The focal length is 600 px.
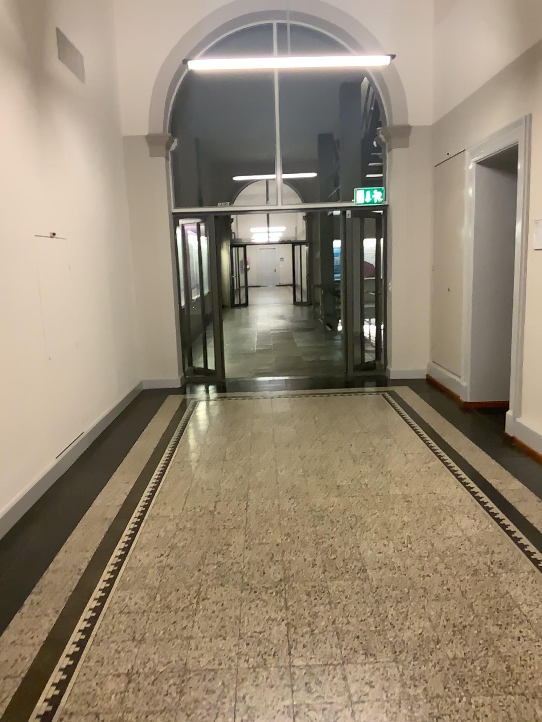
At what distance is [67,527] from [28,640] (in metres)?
1.04

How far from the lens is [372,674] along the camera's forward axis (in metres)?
2.19

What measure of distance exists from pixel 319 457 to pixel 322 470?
30 centimetres

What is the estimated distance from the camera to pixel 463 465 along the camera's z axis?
168 inches

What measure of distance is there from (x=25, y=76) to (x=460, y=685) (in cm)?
430

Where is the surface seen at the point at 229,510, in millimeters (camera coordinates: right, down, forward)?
(-250, 958, 3652)

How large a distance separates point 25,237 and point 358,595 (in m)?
2.97

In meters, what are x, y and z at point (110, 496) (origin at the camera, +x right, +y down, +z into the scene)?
(-1.04, 0.93, 3.91)

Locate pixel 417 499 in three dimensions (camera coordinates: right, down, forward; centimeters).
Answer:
(92, 91, 373)

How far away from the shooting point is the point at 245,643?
2387 mm

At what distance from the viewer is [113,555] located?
3.13 m

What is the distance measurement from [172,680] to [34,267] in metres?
2.82

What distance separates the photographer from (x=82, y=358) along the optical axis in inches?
196

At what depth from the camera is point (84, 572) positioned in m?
2.96

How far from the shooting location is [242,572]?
2.92 meters

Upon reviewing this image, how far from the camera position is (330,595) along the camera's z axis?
2.70m

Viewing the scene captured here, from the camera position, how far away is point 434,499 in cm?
372

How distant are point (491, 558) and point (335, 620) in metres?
0.96
